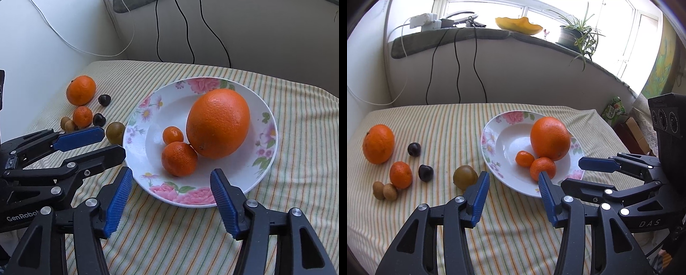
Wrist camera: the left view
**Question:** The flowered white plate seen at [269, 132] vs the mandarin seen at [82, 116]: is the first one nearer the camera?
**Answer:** yes

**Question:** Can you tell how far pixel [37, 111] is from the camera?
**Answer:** 36.5 centimeters

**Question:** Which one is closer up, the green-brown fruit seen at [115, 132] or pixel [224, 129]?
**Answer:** pixel [224, 129]

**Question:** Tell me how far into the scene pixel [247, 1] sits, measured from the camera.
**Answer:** 24.2 centimeters

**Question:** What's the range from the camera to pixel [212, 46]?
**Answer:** 39.8 centimeters

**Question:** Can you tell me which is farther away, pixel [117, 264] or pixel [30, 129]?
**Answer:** pixel [30, 129]

